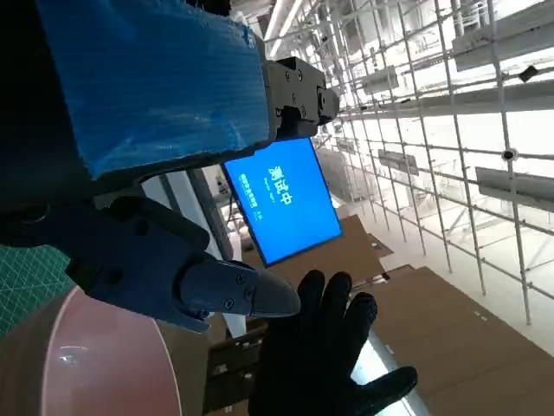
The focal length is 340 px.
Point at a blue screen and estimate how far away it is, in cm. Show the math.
Location: (285, 204)
Opposite edges: (243, 216), (325, 182)
Apparent span = √((325 − 243)² + (216 − 182)²) = 89 px
Physical span ≈ 33.1 cm
Distance from the camera = focal length × physical span ÷ apparent span = 340 × 33.1 ÷ 89 = 126.4 cm
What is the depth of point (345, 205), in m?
5.745
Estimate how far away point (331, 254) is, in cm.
356.4
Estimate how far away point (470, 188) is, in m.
3.572
